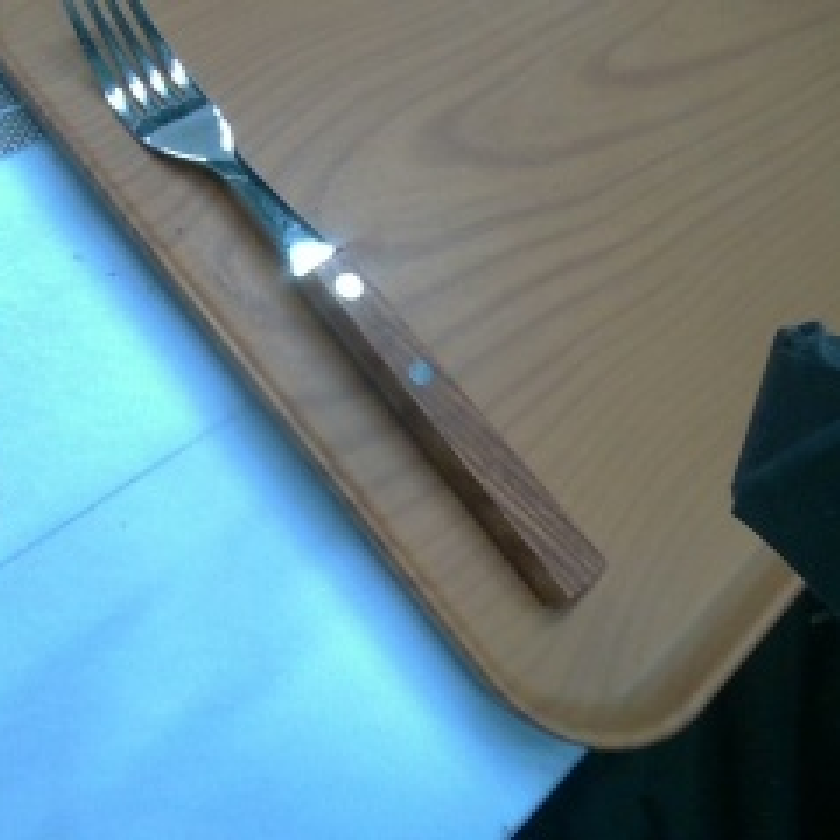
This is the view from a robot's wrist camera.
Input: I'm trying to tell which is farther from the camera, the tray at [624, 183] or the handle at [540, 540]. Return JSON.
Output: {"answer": "tray"}
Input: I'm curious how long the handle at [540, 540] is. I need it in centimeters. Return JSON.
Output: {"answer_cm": 10.0}
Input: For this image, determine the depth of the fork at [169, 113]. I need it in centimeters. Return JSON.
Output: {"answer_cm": 20.4}
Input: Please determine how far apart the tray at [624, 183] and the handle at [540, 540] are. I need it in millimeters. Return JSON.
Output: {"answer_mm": 122}
